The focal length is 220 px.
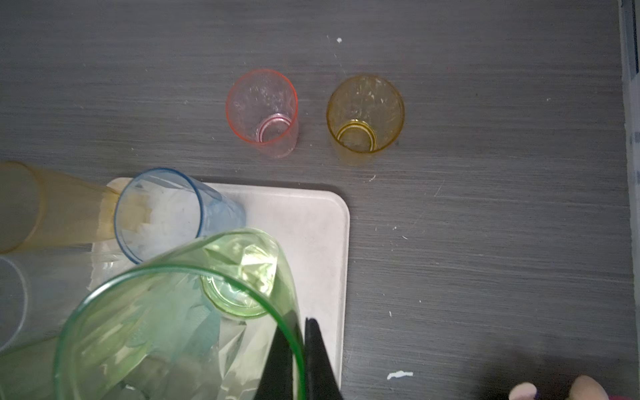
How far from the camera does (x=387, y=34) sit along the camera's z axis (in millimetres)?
350

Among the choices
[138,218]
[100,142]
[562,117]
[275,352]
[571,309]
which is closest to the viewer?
[275,352]

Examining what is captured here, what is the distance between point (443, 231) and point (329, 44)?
316mm

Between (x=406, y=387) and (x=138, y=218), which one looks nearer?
(x=138, y=218)

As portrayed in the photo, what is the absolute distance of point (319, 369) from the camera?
0.069 m

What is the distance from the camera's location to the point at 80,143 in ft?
1.223

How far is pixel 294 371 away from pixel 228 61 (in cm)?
41.6

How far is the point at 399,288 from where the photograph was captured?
307 millimetres

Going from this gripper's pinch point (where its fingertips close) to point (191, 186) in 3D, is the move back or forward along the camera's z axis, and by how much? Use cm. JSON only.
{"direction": "forward", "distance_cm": 10.6}

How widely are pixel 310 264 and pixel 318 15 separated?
370 mm

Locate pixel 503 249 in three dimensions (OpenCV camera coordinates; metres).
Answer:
(0.259, 0.060, 0.300)

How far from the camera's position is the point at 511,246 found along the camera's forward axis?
30.0 centimetres

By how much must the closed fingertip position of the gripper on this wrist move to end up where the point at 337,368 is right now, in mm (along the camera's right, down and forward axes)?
(35, 158, 205)

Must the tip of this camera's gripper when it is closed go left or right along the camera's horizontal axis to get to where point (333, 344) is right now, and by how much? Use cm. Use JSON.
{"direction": "right", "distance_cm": 3.0}

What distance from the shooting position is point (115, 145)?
1.204 feet

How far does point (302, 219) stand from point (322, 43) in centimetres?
26.5

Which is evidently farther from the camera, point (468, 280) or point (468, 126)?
point (468, 126)

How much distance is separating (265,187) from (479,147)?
1.024 ft

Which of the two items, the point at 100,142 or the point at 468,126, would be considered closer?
the point at 468,126

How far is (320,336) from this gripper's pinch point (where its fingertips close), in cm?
1.3

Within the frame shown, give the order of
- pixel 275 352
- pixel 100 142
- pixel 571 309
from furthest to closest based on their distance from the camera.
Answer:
pixel 100 142
pixel 571 309
pixel 275 352

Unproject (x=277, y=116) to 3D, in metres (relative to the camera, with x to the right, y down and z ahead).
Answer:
(-0.053, -0.122, 0.346)

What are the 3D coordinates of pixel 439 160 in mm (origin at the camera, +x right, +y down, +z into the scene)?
(184, -54, 321)

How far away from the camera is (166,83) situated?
37.2 cm

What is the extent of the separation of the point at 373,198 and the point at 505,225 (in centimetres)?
17.9

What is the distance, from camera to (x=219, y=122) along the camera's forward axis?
0.357 meters

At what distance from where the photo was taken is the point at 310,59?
357 millimetres
